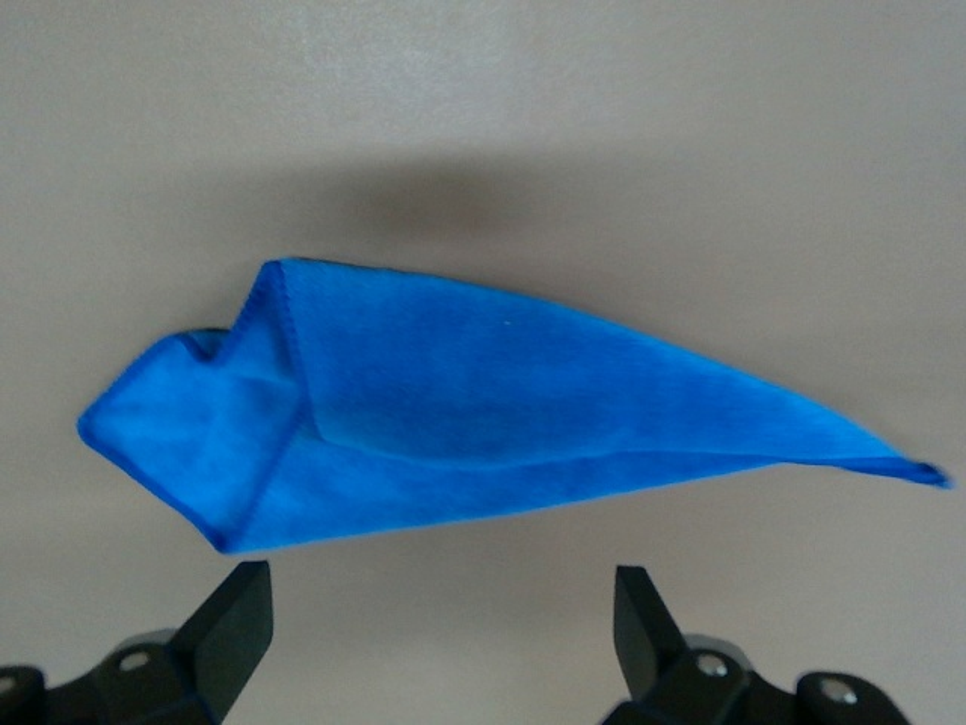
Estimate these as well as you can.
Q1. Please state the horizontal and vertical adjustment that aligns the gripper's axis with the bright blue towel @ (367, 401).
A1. Left 41 mm, then up 33 mm.

